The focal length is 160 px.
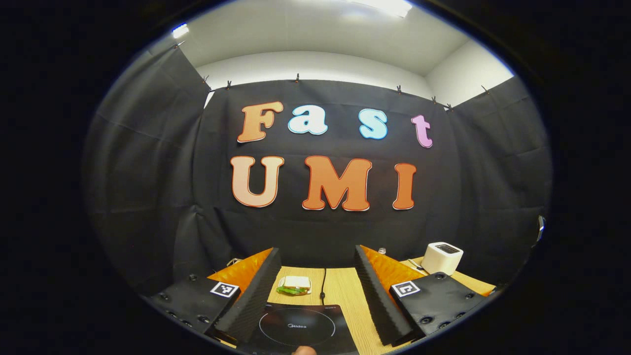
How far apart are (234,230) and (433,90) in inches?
98.10

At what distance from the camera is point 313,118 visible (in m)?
0.818

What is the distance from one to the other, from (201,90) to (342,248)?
1.482 meters

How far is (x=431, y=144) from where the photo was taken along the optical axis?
2.517ft

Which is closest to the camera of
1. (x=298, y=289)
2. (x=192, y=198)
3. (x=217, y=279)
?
(x=217, y=279)

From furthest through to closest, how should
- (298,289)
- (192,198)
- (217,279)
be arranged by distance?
1. (192,198)
2. (298,289)
3. (217,279)

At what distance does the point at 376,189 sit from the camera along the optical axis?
76.4cm

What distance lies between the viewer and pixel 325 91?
83.4 cm

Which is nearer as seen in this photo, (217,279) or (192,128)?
(217,279)

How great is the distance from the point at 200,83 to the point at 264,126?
70.4cm

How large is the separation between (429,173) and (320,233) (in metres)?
0.744

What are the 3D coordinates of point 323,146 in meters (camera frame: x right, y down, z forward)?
(0.043, -0.182, 0.792)

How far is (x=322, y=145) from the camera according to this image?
2.601 feet

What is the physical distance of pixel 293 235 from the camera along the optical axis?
776 millimetres

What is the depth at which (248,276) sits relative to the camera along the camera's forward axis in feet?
0.277

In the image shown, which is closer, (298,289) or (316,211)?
(298,289)

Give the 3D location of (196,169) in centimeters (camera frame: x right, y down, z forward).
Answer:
(-69.1, -5.7, 73.6)

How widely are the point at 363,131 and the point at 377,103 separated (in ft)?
0.835

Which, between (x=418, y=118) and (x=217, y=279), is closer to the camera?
(x=217, y=279)

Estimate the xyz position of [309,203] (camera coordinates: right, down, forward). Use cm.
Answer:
(-2.4, 14.7, 77.7)

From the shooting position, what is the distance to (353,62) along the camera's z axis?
1.219m

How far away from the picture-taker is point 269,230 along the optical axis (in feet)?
2.553

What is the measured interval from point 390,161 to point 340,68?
1.244 metres
